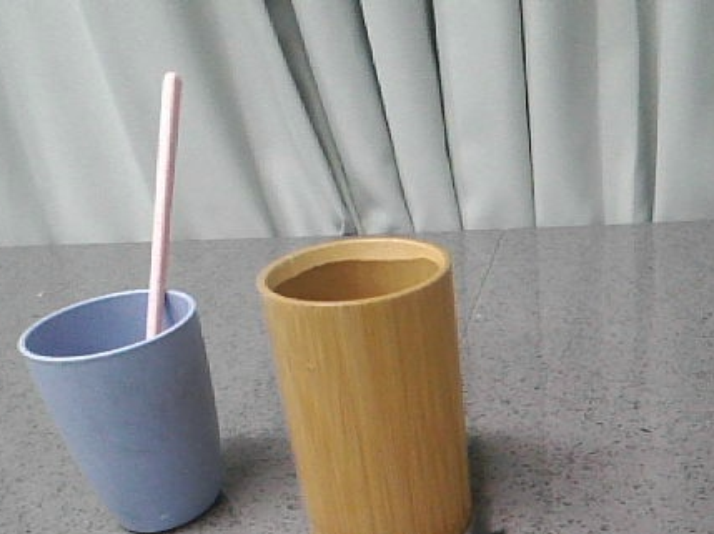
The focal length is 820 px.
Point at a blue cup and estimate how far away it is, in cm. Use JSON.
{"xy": [127, 398], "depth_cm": 36.5}
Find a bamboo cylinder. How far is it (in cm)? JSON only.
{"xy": [360, 308], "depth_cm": 31.9}
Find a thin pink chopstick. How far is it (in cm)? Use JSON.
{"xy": [172, 84], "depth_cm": 40.8}
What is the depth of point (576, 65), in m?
0.71
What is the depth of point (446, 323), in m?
0.35
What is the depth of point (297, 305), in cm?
32.0
